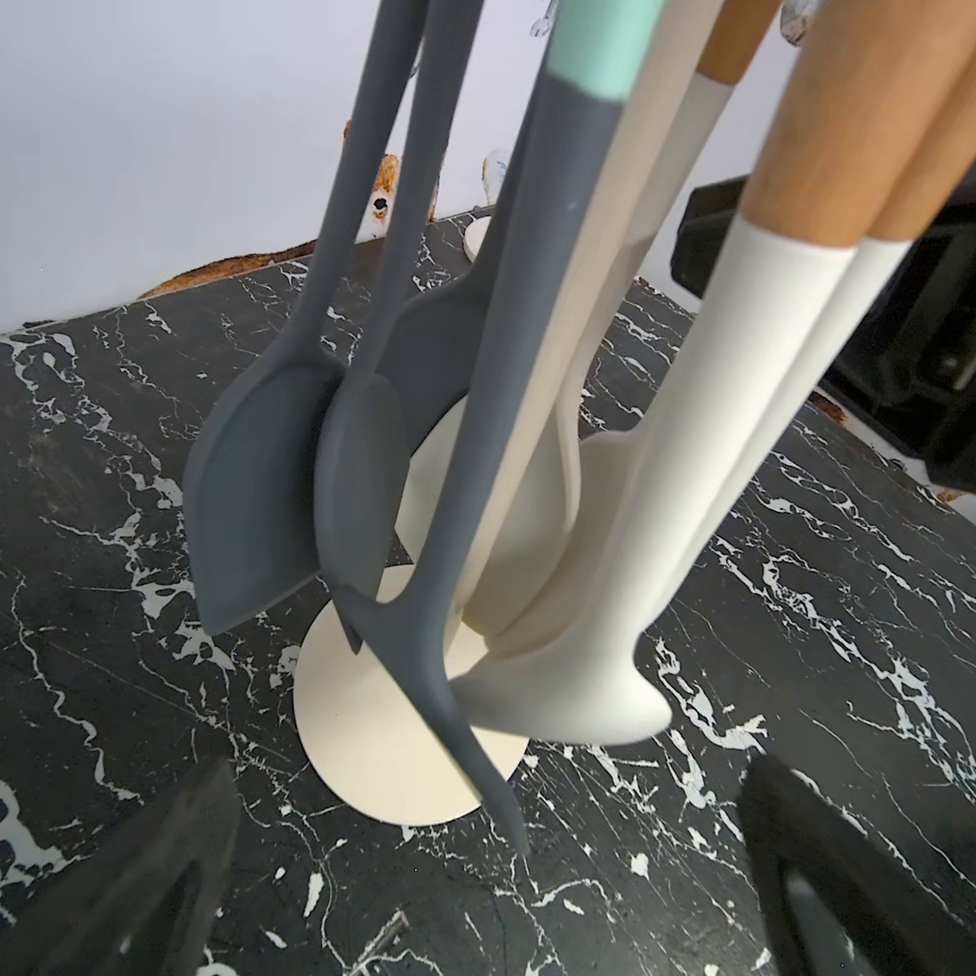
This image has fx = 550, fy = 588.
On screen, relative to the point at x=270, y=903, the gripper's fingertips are higher.
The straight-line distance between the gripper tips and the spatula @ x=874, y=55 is 4.1in.
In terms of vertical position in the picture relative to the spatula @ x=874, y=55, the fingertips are further down.
